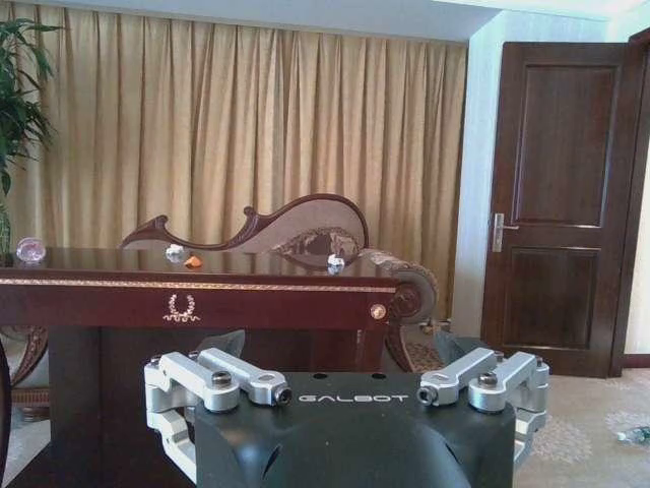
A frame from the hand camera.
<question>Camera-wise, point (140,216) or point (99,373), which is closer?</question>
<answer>point (99,373)</answer>
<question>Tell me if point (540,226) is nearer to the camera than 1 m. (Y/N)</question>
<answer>N</answer>
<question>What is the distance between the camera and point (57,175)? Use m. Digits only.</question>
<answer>2.95</answer>
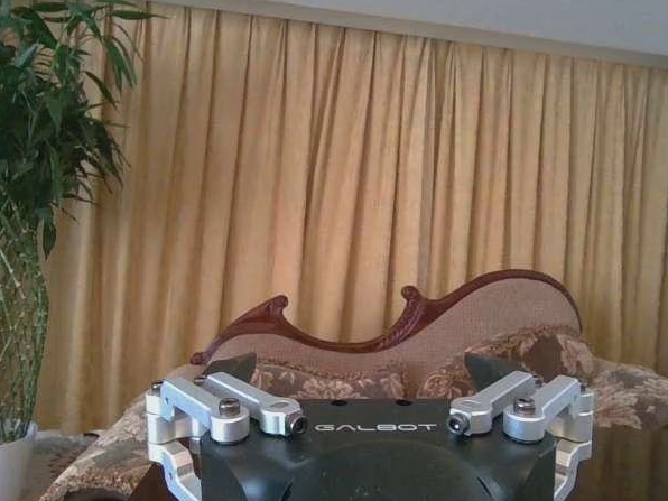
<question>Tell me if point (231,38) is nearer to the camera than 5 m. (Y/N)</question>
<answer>Y</answer>
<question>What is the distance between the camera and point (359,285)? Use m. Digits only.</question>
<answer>2.43</answer>
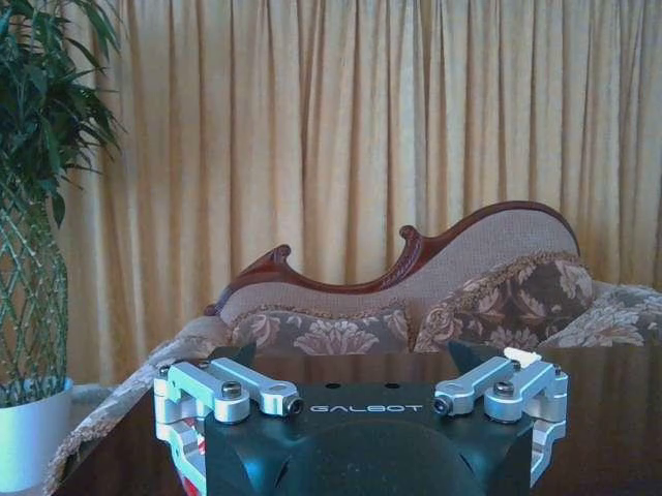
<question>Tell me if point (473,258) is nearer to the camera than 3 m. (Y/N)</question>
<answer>Y</answer>
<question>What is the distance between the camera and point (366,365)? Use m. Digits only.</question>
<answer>0.58</answer>
